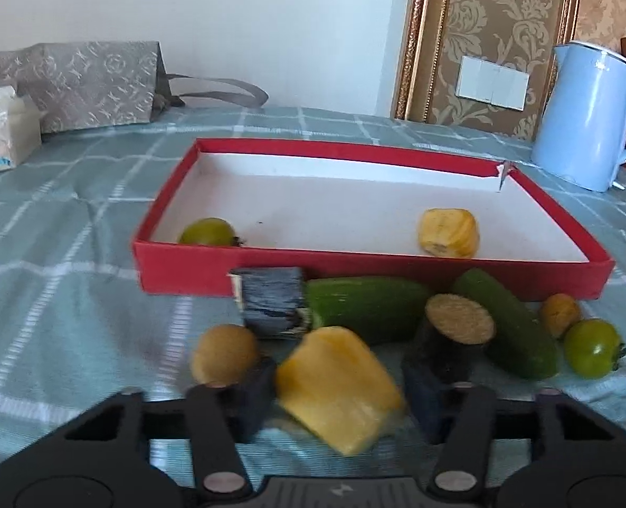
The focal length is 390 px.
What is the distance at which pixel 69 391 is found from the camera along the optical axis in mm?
143

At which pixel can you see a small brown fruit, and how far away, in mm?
[559, 313], 197 mm

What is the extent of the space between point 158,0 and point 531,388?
86.1cm

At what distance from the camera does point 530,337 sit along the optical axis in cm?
16.8

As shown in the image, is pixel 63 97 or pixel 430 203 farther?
pixel 63 97

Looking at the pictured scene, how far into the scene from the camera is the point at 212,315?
0.200 metres

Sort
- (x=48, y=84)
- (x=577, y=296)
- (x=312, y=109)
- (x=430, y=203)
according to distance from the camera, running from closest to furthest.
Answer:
(x=577, y=296), (x=430, y=203), (x=48, y=84), (x=312, y=109)

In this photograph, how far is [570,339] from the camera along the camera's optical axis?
18.0 cm

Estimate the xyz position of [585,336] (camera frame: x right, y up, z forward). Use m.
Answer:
(0.145, -0.043, 0.171)

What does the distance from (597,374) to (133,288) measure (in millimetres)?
263

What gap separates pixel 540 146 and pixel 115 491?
678 mm

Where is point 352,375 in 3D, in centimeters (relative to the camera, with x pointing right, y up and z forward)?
(1.3, -4.2, 13.1)

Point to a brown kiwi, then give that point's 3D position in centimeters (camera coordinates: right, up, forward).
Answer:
[225,362], at (-3.4, -4.1, 14.6)

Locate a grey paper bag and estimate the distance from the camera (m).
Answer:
(81, 83), 0.439 m

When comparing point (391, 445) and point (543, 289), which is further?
point (543, 289)

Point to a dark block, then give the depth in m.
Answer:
(272, 300), 0.173 m

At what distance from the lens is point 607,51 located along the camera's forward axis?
0.415 meters

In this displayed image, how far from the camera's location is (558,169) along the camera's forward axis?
1.716 ft

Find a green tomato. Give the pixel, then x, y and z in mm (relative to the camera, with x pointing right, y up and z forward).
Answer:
[592,346], at (146, -48, 166)

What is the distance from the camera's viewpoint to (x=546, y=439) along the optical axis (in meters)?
0.065

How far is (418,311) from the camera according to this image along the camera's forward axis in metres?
0.184

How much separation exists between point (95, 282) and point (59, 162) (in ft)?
0.841

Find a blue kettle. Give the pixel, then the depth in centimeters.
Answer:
(595,116), 46.6 centimeters
